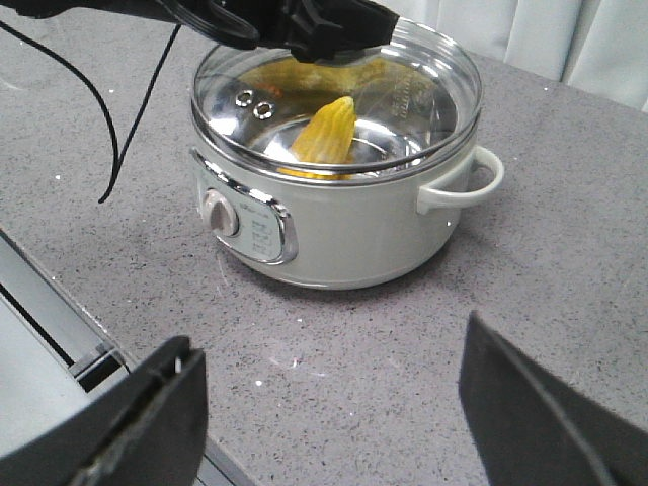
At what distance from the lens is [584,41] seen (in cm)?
64.3

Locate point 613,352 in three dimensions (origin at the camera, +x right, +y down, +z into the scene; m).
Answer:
(0.230, 0.096, 0.397)

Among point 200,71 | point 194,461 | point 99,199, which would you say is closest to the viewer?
point 194,461

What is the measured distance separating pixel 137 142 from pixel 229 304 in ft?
0.89

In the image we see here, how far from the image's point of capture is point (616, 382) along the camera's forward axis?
37.9 cm

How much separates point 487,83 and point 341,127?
322 mm

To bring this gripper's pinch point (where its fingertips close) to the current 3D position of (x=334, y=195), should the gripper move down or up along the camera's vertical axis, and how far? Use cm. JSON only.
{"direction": "up", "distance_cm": 5.6}

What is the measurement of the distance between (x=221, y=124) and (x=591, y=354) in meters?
0.35

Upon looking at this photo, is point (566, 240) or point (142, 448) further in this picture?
point (566, 240)

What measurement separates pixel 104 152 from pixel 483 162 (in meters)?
0.42

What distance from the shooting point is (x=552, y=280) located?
0.45 m

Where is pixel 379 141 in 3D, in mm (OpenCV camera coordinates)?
(59, -91, 506)

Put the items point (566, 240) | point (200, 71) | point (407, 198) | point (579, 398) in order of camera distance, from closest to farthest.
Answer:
point (579, 398)
point (407, 198)
point (200, 71)
point (566, 240)

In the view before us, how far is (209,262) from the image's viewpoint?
0.46 meters

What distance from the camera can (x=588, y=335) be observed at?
408mm

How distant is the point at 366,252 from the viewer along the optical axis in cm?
38.0

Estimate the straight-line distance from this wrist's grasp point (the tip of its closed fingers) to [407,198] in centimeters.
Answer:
25.0

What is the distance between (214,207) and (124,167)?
0.772ft

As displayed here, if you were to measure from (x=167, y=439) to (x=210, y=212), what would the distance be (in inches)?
11.54

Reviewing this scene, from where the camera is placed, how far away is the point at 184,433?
0.333 feet

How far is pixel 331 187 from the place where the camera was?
334 mm

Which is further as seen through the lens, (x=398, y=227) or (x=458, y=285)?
(x=458, y=285)

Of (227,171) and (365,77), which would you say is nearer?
(227,171)

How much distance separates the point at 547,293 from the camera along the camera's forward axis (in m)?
0.44

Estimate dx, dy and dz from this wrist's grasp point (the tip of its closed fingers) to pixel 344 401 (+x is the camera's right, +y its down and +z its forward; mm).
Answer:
(15, 93, 252)

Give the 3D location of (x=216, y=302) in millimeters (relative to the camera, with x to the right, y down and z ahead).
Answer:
(-90, 61, 430)

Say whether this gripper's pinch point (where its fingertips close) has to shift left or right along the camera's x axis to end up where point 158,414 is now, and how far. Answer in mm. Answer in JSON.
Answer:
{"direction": "left", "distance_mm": 32}
